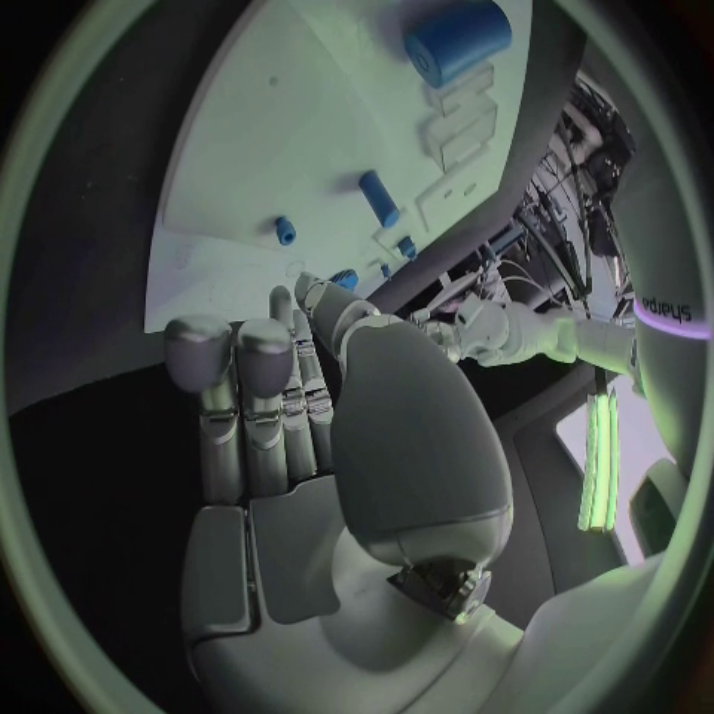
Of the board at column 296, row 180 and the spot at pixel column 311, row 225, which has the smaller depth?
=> board at column 296, row 180
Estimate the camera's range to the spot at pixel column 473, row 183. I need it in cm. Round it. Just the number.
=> 21
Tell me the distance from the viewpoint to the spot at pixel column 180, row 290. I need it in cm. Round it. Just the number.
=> 13
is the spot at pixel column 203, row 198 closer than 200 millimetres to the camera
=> yes
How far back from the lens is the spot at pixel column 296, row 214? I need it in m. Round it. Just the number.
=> 0.14
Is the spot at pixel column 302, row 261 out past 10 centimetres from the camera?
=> yes
